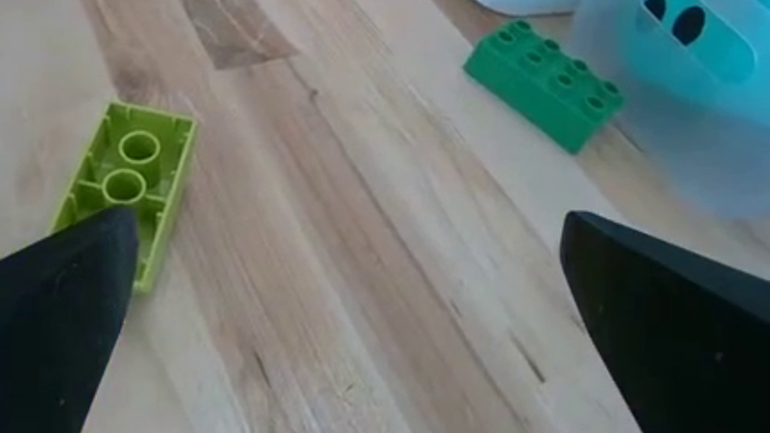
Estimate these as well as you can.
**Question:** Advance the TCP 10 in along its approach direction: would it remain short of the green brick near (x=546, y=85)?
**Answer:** No.

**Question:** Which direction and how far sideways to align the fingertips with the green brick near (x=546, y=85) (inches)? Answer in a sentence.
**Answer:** I'd say 3.9 in right.

